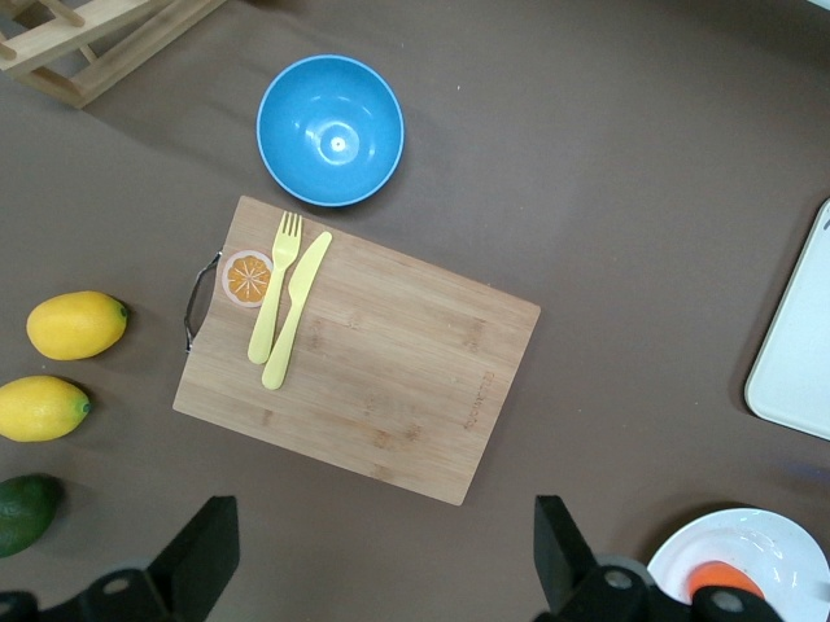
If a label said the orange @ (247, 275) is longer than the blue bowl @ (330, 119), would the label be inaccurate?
Yes.
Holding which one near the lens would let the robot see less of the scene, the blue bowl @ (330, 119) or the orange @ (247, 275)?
The blue bowl.
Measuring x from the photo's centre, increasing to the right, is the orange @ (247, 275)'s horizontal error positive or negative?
Negative.
